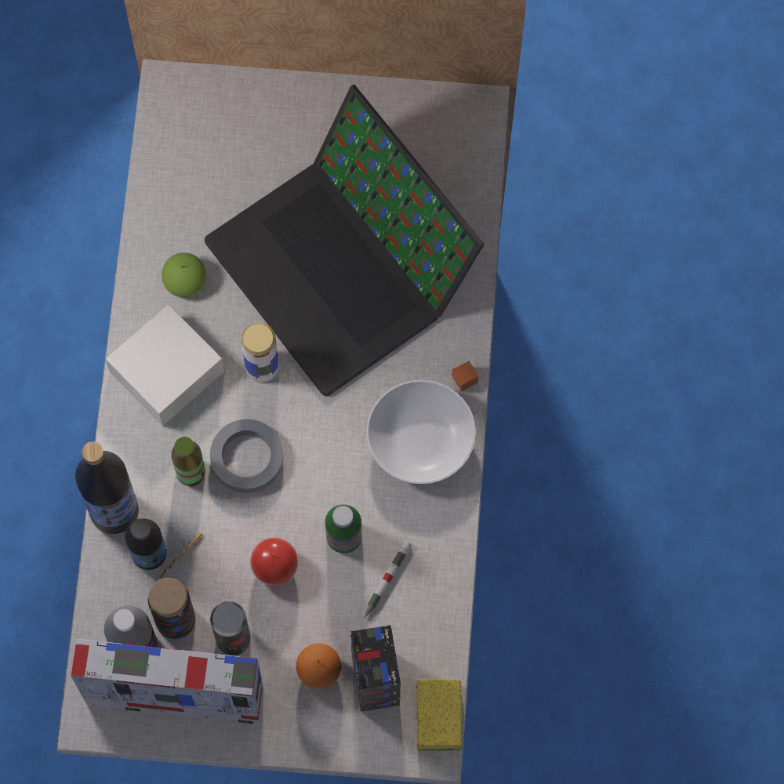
The range from the camera to the point at column 113, row 250 is four hundred eighty-nine centimetres.
Of the point at column 567, row 382 and the marker at column 388, row 577, the one sitting further away is the point at column 567, row 382.
The estimated depth of the block at column 465, row 375 from the camera is three hundred eighty-seven centimetres.
In this image, the depth of the point at column 373, row 709 is roughly three hundred seventy-three centimetres.
The bottle at column 188, row 462 has a depth from the camera of three hundred seventy-four centimetres.
The segment joining the box at column 375, row 668 and the bottle at column 188, row 462 has a length of forty-four centimetres.
